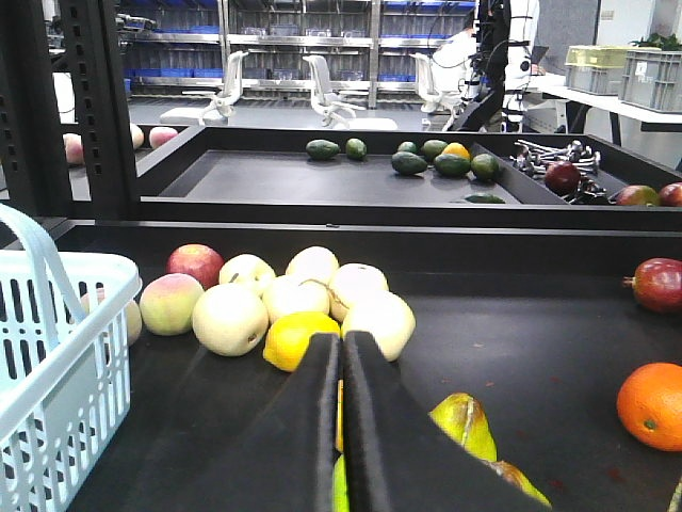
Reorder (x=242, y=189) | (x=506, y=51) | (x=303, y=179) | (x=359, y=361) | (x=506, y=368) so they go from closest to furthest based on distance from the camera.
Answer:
(x=359, y=361) → (x=506, y=368) → (x=242, y=189) → (x=303, y=179) → (x=506, y=51)

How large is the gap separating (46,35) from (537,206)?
2.752 feet

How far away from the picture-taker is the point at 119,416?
48.9 centimetres

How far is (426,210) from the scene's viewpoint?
2.977ft

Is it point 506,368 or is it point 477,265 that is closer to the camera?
point 506,368

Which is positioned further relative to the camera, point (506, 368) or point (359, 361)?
point (506, 368)

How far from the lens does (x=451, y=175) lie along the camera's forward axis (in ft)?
4.447

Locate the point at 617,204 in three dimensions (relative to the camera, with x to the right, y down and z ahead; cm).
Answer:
(53.4, -6.9, 101.8)

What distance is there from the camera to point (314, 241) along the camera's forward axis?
0.816m

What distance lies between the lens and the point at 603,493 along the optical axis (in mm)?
439

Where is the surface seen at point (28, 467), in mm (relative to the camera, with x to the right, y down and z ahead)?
(-202, 148, 345)

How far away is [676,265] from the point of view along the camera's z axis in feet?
2.303

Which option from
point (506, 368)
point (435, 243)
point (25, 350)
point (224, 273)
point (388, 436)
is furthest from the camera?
point (435, 243)

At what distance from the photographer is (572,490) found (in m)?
0.442

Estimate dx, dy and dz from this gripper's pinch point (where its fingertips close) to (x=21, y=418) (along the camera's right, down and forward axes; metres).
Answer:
(-0.185, 0.074, 0.190)

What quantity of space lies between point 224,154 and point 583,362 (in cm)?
115.8

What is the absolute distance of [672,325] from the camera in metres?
0.694

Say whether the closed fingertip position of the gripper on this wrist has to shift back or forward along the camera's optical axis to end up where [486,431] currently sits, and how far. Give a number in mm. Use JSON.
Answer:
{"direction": "forward", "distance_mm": 300}

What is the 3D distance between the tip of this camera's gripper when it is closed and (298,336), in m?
0.451

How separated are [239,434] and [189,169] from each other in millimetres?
965

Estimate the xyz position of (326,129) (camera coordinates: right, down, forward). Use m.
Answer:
(-0.038, -0.329, 1.564)

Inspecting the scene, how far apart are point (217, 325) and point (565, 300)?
19.27 inches

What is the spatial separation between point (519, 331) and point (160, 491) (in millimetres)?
455

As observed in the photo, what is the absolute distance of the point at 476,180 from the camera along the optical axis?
4.361 ft

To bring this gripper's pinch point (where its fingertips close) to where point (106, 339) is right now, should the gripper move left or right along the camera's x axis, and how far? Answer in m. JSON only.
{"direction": "left", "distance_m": 0.194}

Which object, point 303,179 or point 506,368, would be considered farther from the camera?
point 303,179

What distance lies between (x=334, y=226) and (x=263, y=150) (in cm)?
81.1
